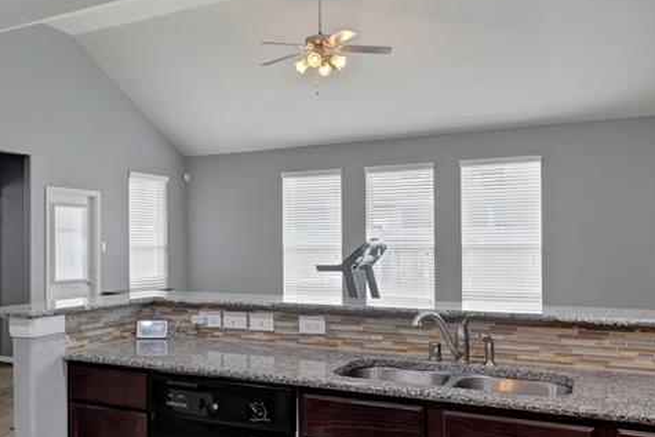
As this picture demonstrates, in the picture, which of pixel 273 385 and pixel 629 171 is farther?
pixel 629 171

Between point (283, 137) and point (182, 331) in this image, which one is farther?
point (283, 137)

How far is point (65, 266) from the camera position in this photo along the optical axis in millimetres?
6835

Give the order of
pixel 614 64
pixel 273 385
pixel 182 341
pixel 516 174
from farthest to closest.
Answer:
pixel 516 174 > pixel 614 64 > pixel 182 341 > pixel 273 385

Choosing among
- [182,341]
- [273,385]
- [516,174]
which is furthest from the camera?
[516,174]

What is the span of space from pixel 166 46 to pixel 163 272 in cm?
313

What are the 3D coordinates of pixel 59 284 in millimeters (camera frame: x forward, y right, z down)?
(6726, -2955, 728)

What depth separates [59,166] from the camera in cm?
675

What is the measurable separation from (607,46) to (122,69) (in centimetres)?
502

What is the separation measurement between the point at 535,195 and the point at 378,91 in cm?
210

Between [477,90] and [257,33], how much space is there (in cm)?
233

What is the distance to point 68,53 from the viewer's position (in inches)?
273

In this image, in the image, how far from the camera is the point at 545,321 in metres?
2.48

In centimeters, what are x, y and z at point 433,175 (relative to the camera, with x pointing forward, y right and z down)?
(802, 118, -49)

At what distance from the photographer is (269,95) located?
7.54 m

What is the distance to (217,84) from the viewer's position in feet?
24.5

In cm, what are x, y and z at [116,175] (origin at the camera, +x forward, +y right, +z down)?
(771, -262, -53)

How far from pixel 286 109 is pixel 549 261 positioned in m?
3.39

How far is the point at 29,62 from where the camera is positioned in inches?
248

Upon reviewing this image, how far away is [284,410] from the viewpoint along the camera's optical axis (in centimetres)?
223

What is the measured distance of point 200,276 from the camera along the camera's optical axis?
9.15 m

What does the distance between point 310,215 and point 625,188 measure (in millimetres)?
3513

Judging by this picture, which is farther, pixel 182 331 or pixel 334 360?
pixel 182 331
